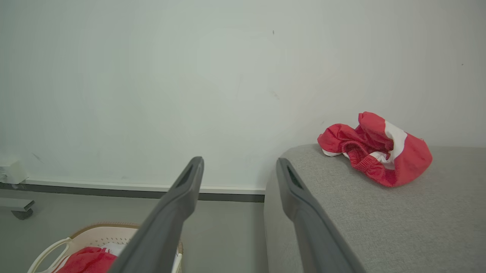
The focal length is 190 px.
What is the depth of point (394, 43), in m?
0.469
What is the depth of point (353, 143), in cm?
35.2
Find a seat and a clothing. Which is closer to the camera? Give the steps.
Seat: pixel (379, 212), depth ≈ 25.8 cm
Clothing: pixel (376, 151), depth ≈ 32.7 cm
Compare the depths: 25.8 < 32.7
Closer to the camera: seat
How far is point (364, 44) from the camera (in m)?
0.477
